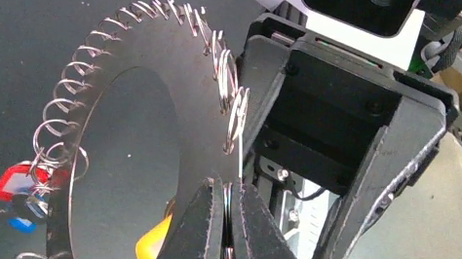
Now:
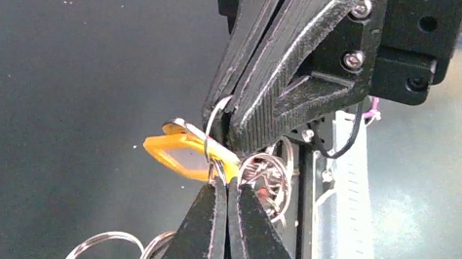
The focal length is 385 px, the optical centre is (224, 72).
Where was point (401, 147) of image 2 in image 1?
hidden
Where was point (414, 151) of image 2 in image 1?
hidden
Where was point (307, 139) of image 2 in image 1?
[281, 178]
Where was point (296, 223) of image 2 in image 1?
hidden
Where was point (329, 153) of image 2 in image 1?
[299, 194]
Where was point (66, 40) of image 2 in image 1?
[79, 40]
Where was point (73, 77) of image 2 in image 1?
[81, 77]
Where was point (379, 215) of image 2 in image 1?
out of view
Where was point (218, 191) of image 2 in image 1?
on the gripper
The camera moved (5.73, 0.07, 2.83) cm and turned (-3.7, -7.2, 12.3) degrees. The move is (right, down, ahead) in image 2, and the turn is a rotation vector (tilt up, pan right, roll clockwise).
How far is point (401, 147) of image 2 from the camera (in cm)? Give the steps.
Match in image 1: hidden, so can't triangulate
Depth by eye ≈ 50.0 cm
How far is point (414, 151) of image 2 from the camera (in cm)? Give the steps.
Match in image 1: hidden, so can't triangulate
Depth by eye ≈ 50.5 cm
